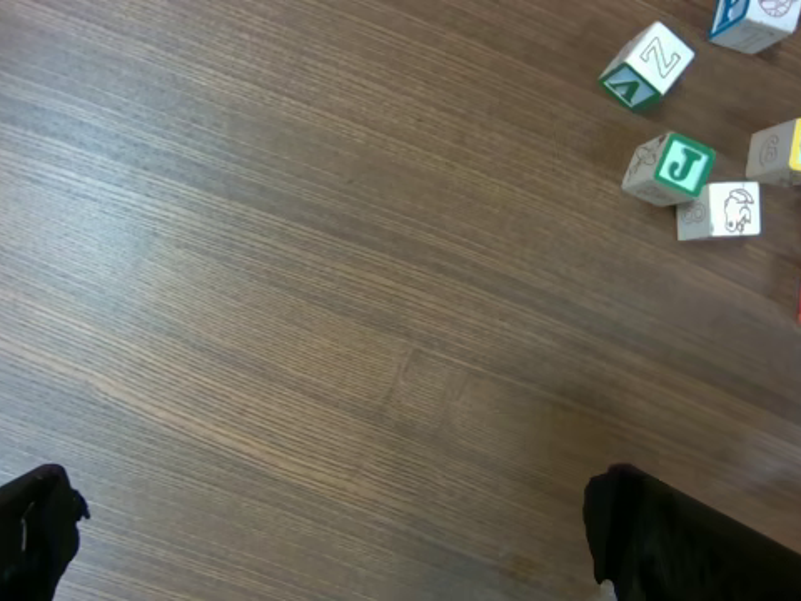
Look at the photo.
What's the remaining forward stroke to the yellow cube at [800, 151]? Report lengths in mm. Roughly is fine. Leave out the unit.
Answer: 247
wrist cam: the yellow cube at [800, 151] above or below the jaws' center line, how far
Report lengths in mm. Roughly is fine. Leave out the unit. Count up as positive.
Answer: 14
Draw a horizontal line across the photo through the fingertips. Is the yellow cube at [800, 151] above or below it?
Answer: above
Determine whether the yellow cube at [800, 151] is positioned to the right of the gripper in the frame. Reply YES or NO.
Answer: YES
